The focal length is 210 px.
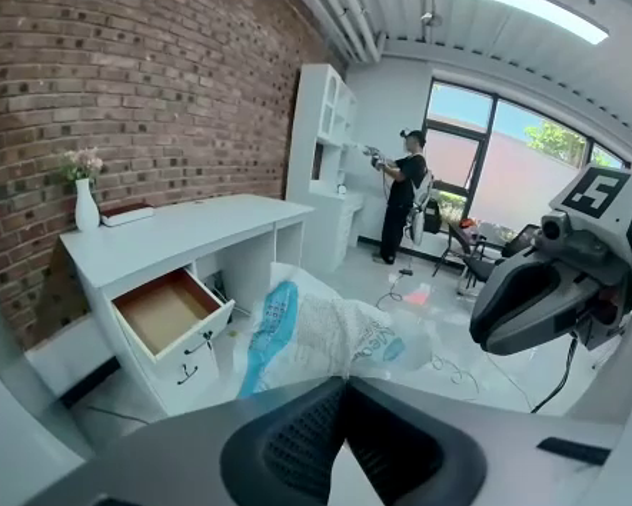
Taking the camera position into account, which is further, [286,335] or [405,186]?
[405,186]

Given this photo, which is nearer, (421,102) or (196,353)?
(196,353)

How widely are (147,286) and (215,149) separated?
1.044m

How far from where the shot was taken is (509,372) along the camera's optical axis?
112.2 cm

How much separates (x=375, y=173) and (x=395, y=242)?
1.056m

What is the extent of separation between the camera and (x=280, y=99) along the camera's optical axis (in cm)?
181.4

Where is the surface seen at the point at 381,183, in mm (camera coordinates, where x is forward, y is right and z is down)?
(2986, 916, -1017)

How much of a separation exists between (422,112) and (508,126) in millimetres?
1402

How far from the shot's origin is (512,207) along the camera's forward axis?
2620mm

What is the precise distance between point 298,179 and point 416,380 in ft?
6.665

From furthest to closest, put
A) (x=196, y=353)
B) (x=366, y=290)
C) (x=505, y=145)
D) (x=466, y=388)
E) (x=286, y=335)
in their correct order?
(x=505, y=145)
(x=366, y=290)
(x=466, y=388)
(x=196, y=353)
(x=286, y=335)

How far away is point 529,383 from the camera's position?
3.270 ft

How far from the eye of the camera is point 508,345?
112mm

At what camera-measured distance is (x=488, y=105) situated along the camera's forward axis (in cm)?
235.0

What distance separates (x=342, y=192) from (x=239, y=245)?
4.837 feet

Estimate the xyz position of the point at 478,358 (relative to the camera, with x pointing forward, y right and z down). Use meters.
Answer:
(1.284, 1.253, 0.808)

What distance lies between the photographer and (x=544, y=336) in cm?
9.9

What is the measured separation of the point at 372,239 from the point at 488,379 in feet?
8.112

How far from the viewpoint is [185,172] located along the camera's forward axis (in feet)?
4.048

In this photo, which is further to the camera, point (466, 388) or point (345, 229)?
point (345, 229)

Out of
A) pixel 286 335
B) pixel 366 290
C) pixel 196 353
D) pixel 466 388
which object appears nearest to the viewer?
pixel 286 335

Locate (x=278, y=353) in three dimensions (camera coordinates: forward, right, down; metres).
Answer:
(0.116, -0.023, 0.057)

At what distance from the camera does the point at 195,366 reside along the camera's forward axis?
871mm
